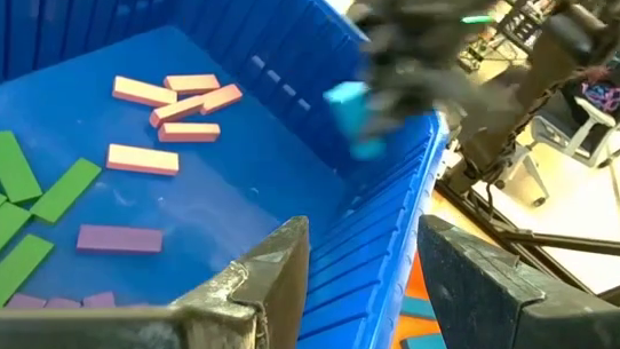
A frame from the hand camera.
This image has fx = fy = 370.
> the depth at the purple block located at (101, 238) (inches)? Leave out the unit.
11
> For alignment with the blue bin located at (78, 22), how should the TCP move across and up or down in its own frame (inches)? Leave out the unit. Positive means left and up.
(+10, +3)
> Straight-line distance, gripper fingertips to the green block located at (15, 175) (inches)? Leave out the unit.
12
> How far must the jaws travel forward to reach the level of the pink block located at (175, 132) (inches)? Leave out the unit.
10
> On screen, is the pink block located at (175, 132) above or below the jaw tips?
above
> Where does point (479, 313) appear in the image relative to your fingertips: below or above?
below
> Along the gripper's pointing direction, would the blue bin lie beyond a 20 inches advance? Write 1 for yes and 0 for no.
0
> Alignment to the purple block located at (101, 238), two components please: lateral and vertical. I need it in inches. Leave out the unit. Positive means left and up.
(+8, -4)
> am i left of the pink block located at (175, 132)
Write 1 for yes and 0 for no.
0
